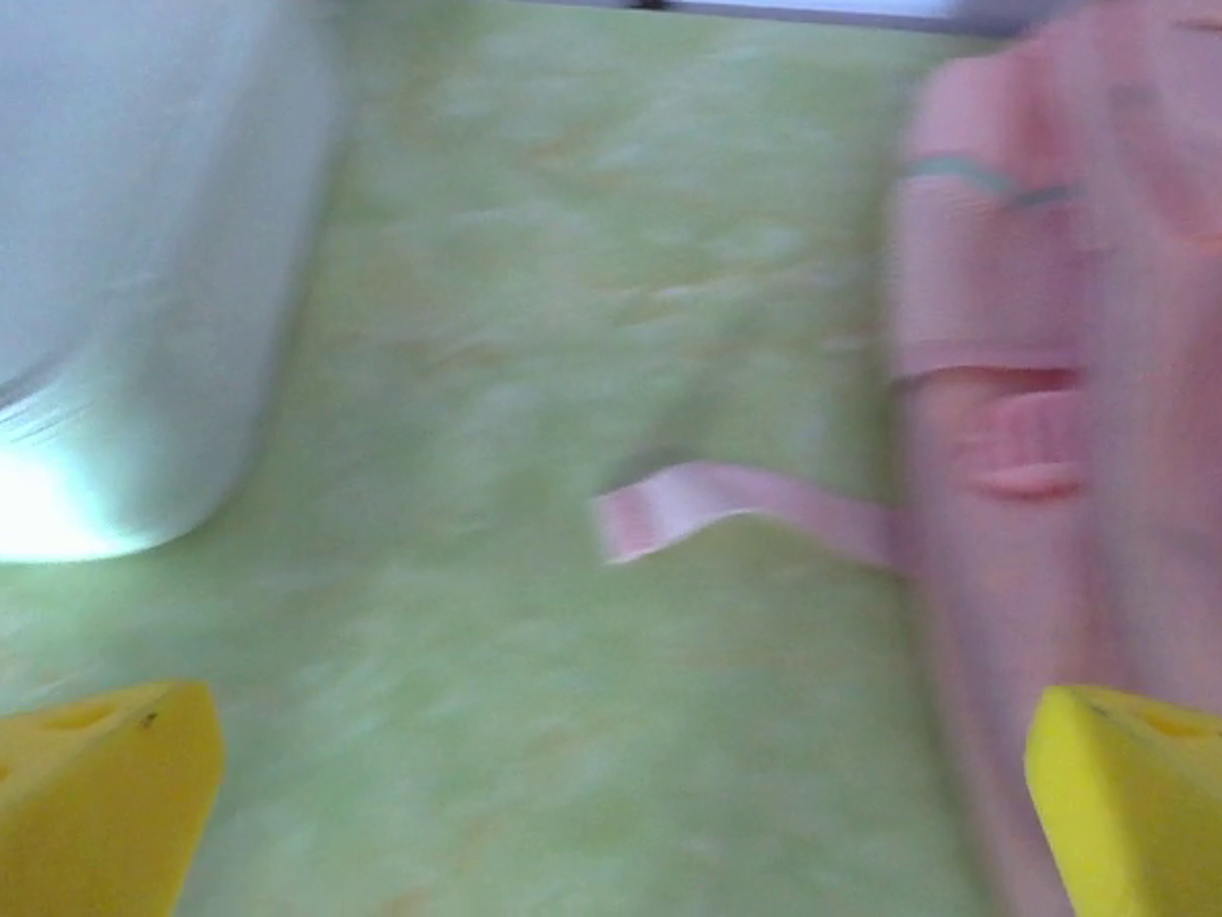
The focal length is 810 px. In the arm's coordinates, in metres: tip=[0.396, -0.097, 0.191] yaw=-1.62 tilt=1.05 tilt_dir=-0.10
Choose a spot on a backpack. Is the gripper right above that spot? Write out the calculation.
Backpack: at (1082, 271)
Spot straight below the gripper: (574, 812)
Error right in the image ≈ 0.151 m
Error up in the image ≈ 0.148 m
Image right, in the arm's axes = (cos(yaw), sin(yaw)) = (cos(-1.62), sin(-1.62)) = (-0.049, -0.999)
Image up, in the arm's axes = (-sin(yaw), cos(yaw)) = (0.999, -0.049)
Move = error right × image right + error up × image up = 0.151 × (-0.049, -0.999) + 0.148 × (0.999, -0.049) = (0.140, -0.158) m
Target = tip + move = (0.396, -0.097) + (0.140, -0.158) = (0.536, -0.255) m
Distance to move = √(0.140² + (-0.158)²) = 0.211 m
Lined up (within 0.02 m)? 0.211 ≥ 0.02, so no
